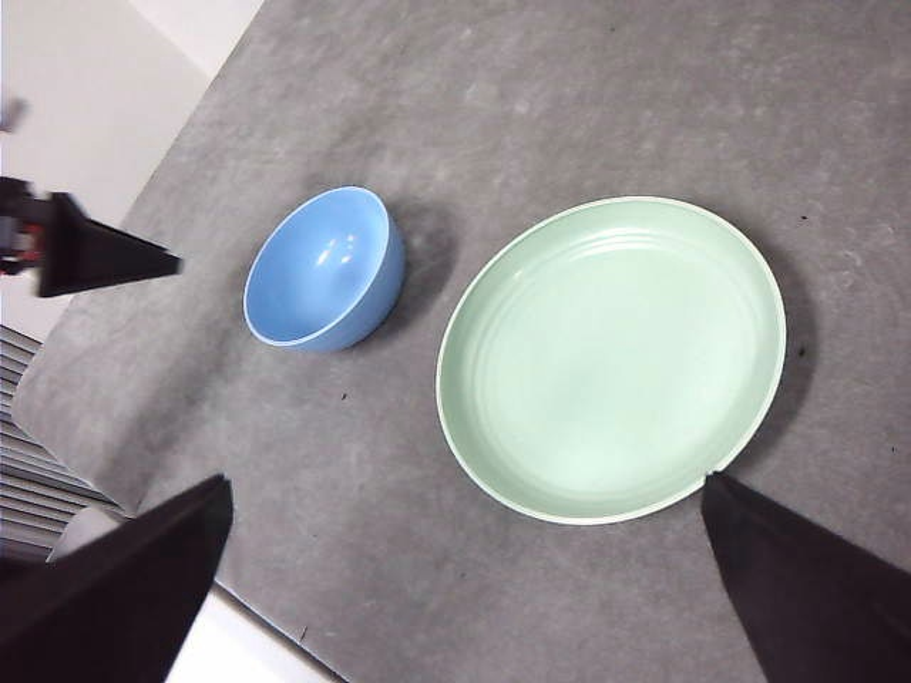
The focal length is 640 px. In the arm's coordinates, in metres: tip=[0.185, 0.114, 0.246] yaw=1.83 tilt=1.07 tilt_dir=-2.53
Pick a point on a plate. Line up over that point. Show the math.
Plate: pixel (612, 352)
Where the gripper would land: (735, 654)
Error right in the picture ~ -0.029 m
Error up in the picture ~ 0.157 m
Picture right, in the arm's axes = (cos(yaw), sin(yaw)) = (cos(1.83), sin(1.83)) = (-0.256, 0.967)
Picture up, in the arm's axes = (-sin(yaw), cos(yaw)) = (-0.967, -0.256)
Move = error right * picture right + error up * picture up = -0.029 * (-0.256, 0.967) + 0.157 * (-0.967, -0.256) = (-0.144, -0.068) m
New position = tip + move = (0.185, 0.114) + (-0.144, -0.068) = (0.041, 0.046) m
Length of the move = sqrt((-0.144)**2 + (-0.068)**2) = 0.159 m
Lined up to begin with (within 0.02 m)? 0.159 >= 0.02, so no
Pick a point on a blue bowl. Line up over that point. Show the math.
Blue bowl: pixel (328, 273)
Where the gripper would land: (735, 654)
Error right in the picture ~ -0.245 m
Error up in the picture ~ 0.292 m
Picture right, in the arm's axes = (cos(yaw), sin(yaw)) = (cos(1.83), sin(1.83)) = (-0.256, 0.967)
Picture up, in the arm's axes = (-sin(yaw), cos(yaw)) = (-0.967, -0.256)
Move = error right * picture right + error up * picture up = -0.245 * (-0.256, 0.967) + 0.292 * (-0.967, -0.256) = (-0.220, -0.312) m
New position = tip + move = (0.185, 0.114) + (-0.220, -0.312) = (-0.035, -0.198) m
Length of the move = sqrt((-0.220)**2 + (-0.312)**2) = 0.382 m
Lined up to begin with (within 0.02 m)? 0.382 >= 0.02, so no
